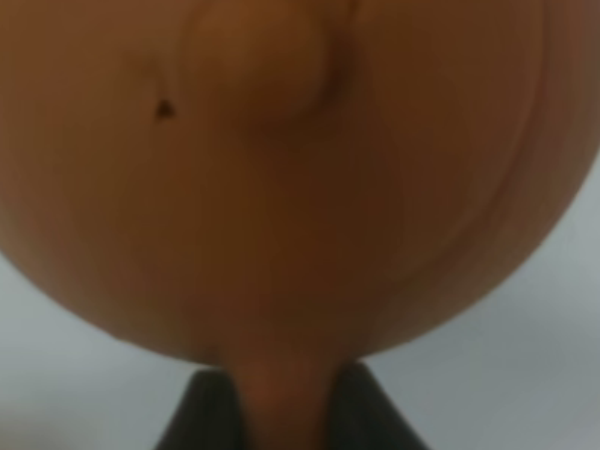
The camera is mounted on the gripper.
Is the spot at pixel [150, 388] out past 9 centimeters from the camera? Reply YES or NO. YES
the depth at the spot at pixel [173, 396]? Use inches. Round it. 8 inches
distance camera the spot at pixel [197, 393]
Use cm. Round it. 11 centimeters
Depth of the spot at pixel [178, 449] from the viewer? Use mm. 95 millimeters
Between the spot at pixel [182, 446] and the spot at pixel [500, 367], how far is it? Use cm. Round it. 16 centimeters
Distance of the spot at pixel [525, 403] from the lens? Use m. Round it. 0.24 meters
